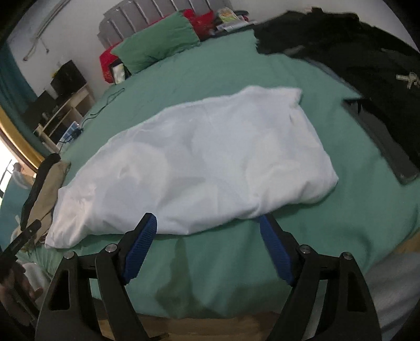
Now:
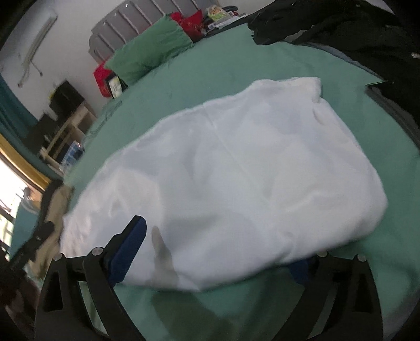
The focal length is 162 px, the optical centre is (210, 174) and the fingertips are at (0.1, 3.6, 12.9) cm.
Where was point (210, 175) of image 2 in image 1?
[203, 152]
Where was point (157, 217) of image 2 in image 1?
[160, 179]
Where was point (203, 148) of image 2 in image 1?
[199, 133]
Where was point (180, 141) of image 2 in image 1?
[181, 127]
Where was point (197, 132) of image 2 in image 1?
[195, 121]
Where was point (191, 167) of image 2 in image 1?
[188, 146]
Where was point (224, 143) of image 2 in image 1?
[216, 131]
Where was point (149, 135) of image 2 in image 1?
[153, 121]
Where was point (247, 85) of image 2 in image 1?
[241, 88]
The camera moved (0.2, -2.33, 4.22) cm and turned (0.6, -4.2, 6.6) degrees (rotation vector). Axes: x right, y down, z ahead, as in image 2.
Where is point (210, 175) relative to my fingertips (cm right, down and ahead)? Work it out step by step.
Match in image 1: (203, 152)
Lens distortion: small
Corrected for the turn = (203, 152) rotated by (-0.6, 4.2, -6.6) degrees = (212, 154)
Shift in y = 154 - 175 = -21 px
Pixels from centre = 154 - 174 = -20 px
Depth = (focal length · move down - pixels from centre · move ahead) / shift = (162 · (-2.33) - (-20) · 4.22) / (-21) = (-377.46 - (-84.4)) / (-21) = -293.06 / (-21) = 14.0 cm
Right of the camera = (x - centre x) · depth / focal length = (210 - 210) · 14.0 / 162 = 0.0 cm
Down from the camera = (y - centre y) · depth / focal length = (175 - 174) · 14.0 / 162 = 0.1 cm
From the fingertips = (right, down, depth) - fingertips = (0.0, 0.1, 14.0) - (0.1, 3.6, 12.9) = (-0.1, -3.5, 1.1) cm
Is that point where the fingertips would close? no
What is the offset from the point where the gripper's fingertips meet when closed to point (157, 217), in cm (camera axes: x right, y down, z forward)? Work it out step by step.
Match in image 1: (160, 179)
Lens distortion: small
Corrected for the turn = (160, 179) rotated by (-0.6, 4.2, -6.6) degrees = (174, 186)
Shift in y = 186 - 217 = -31 px
Pixels from centre = 186 - 174 = 12 px
Depth = (focal length · move down - pixels from centre · move ahead) / shift = (162 · (-2.33) - 12 · 4.22) / (-31) = (-377.46 - 50.64) / (-31) = -428.1 / (-31) = 13.8 cm
Right of the camera ≈ -4.8 cm
Down from the camera ≈ 3.9 cm
From the fingertips = (right, down, depth) - fingertips = (-4.8, 3.9, 13.8) - (0.1, 3.6, 12.9) = (-4.9, 0.3, 0.9) cm
Is that point where the fingertips would close? maybe
